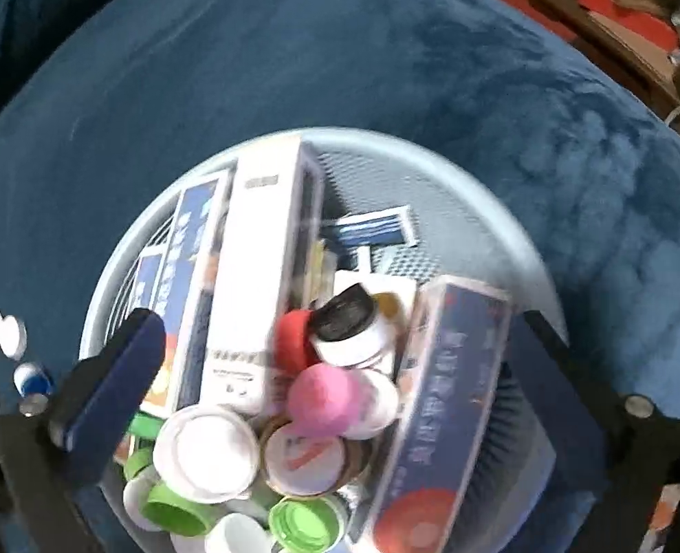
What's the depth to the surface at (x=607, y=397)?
2.9 in
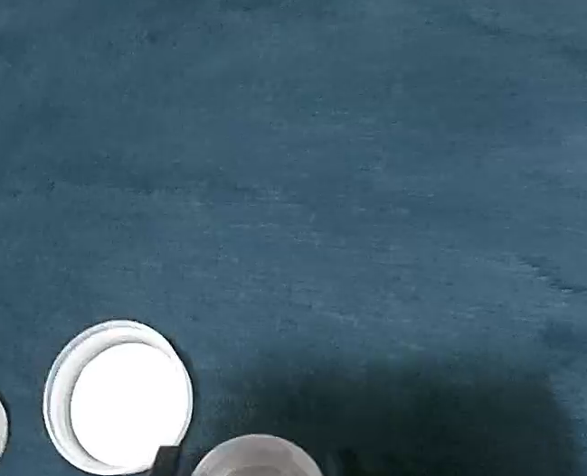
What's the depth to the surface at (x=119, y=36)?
8.5 in
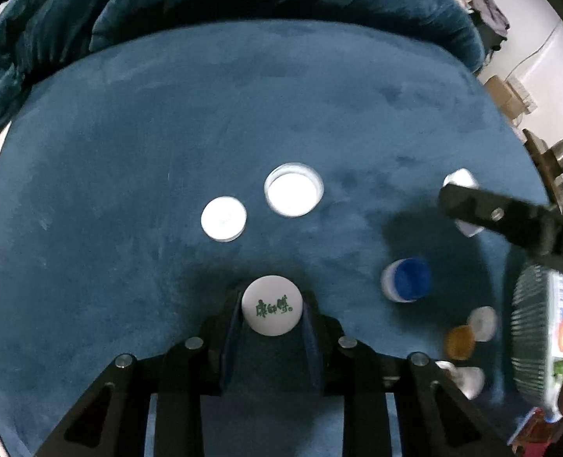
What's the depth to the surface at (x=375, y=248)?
6.6 in
